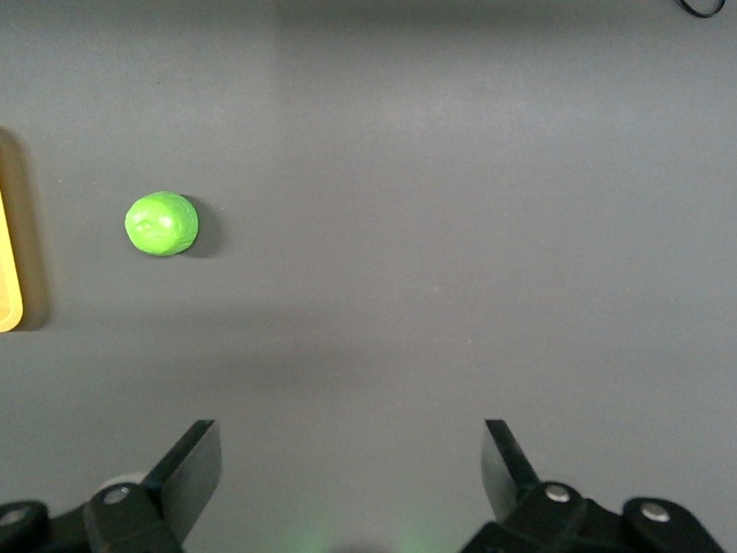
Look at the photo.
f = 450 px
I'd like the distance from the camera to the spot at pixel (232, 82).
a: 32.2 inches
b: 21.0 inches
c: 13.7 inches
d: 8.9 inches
b
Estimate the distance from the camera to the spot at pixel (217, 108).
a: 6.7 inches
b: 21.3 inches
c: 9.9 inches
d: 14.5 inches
b
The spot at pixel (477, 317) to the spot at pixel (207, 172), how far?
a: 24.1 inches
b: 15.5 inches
b
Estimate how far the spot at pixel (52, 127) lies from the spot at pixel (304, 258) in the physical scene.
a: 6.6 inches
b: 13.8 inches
b
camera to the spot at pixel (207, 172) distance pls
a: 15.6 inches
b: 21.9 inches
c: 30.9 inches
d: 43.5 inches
b
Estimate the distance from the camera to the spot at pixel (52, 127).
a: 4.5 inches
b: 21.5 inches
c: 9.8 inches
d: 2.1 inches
b
